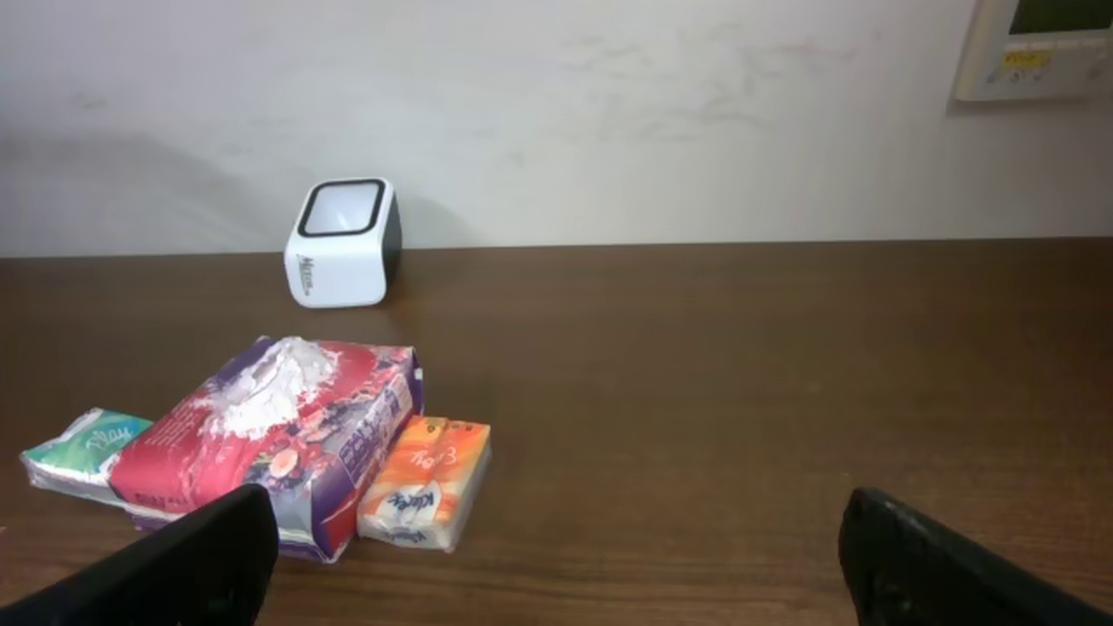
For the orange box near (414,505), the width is 5.1cm.
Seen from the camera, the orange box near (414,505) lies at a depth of 28.7cm.
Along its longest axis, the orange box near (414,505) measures 7.3cm.
